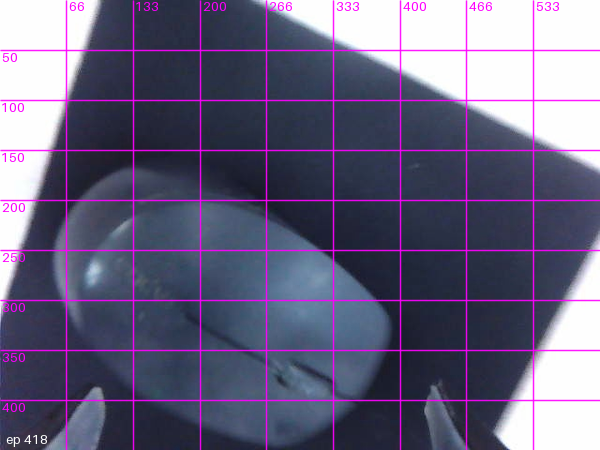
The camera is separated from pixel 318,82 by 13 cm.
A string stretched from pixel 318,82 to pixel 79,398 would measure 10 cm.
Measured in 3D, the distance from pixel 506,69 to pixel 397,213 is 6 cm.
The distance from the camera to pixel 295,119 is 13 cm.
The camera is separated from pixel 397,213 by 14 cm.
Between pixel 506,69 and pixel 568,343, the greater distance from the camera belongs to pixel 568,343.
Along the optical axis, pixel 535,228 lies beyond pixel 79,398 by 7 cm.
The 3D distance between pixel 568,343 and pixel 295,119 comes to 14 cm.
